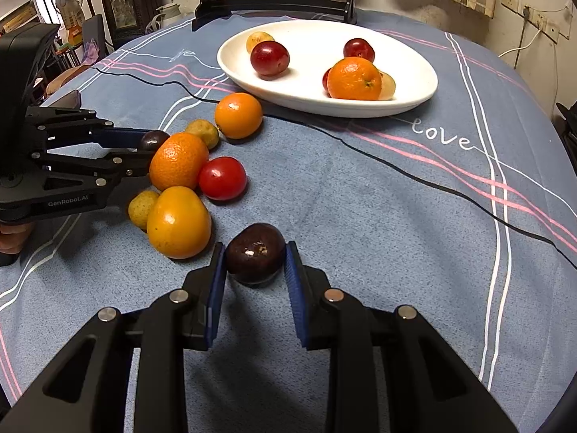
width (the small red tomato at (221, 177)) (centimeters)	3.0
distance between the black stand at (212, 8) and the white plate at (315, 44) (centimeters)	35.1
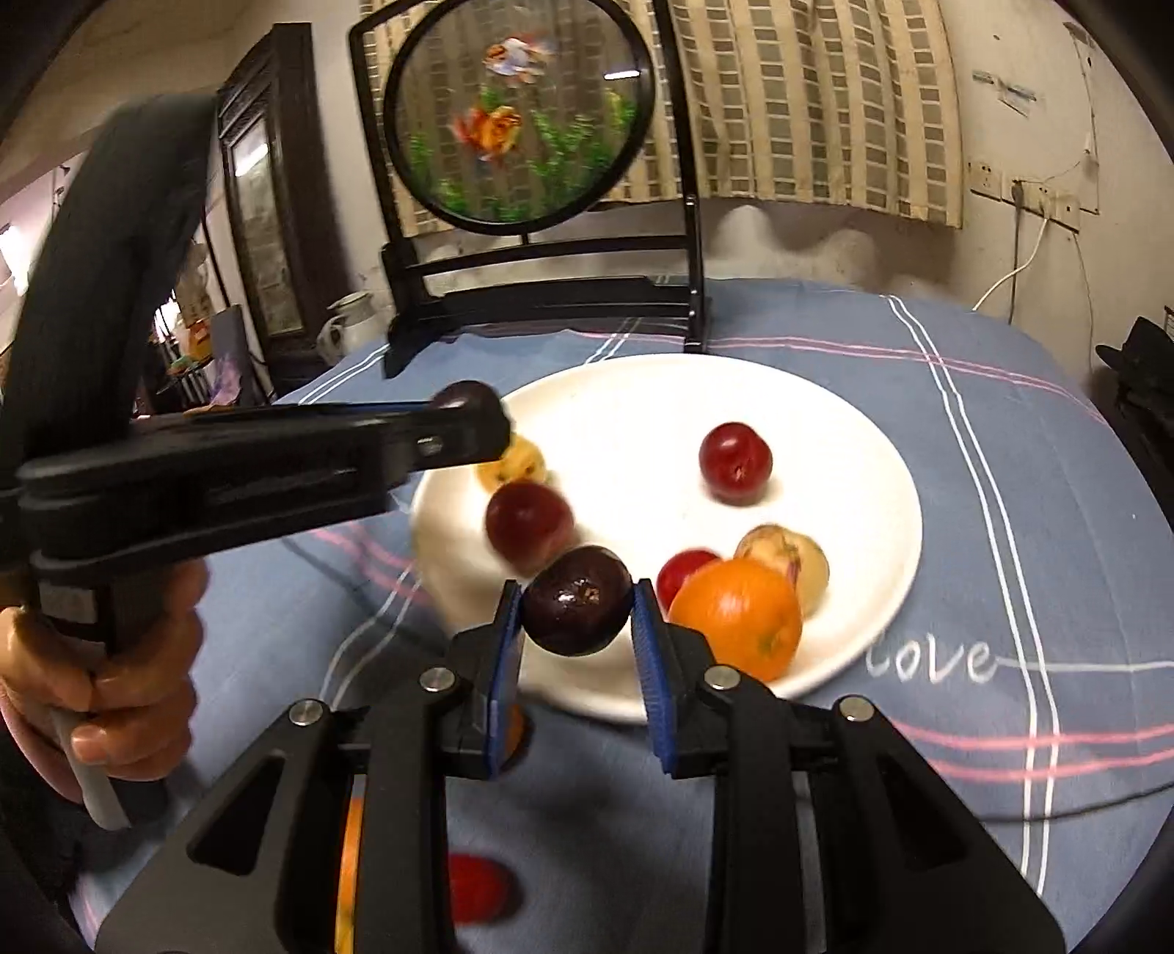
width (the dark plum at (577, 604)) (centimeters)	3.0
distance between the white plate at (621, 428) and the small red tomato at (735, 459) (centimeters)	9.7
